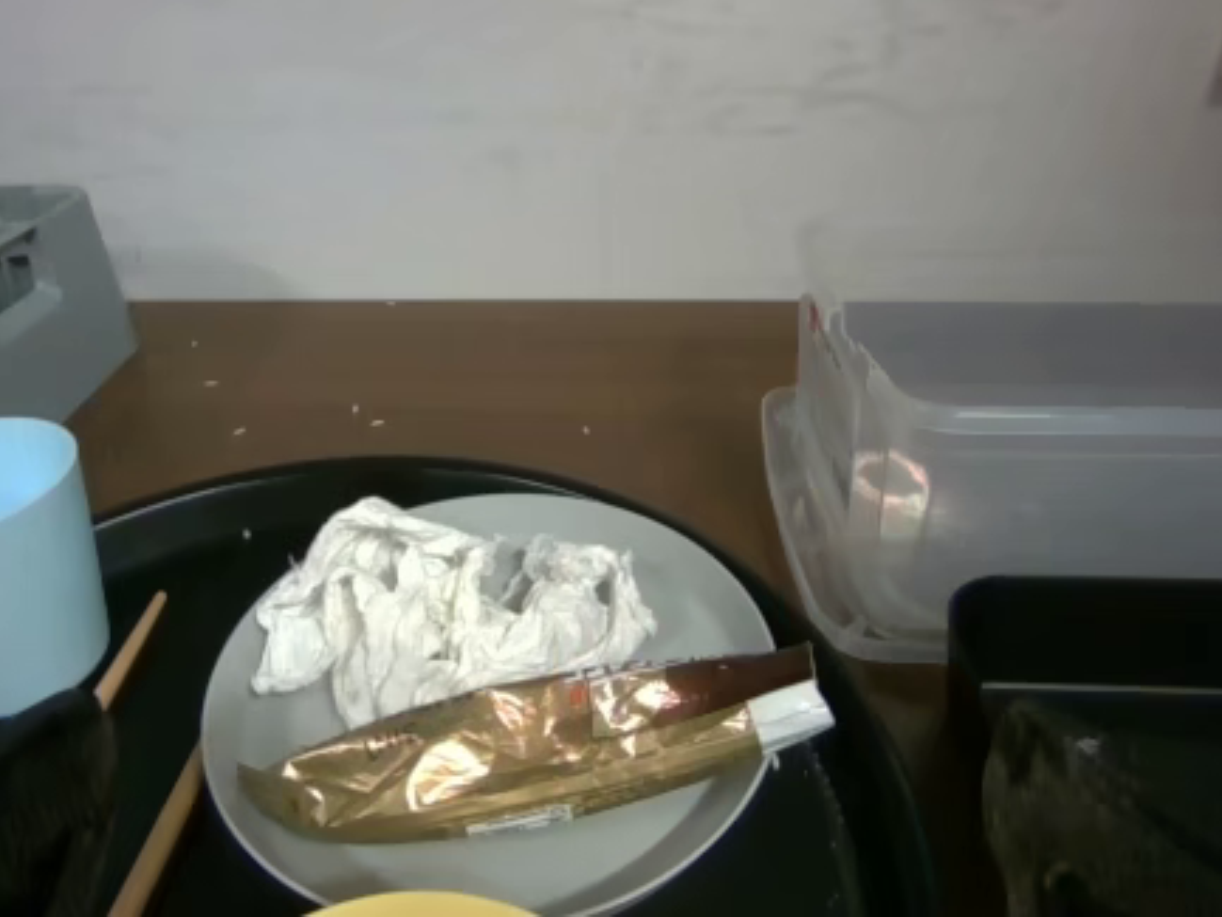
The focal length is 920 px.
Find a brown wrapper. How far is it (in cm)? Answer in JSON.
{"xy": [531, 751], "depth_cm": 26.1}
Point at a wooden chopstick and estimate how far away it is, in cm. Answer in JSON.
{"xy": [131, 647], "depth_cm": 33.6}
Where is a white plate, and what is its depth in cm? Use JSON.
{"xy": [568, 870], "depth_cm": 25.8}
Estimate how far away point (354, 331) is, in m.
0.593
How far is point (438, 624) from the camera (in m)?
0.323
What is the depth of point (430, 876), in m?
0.258
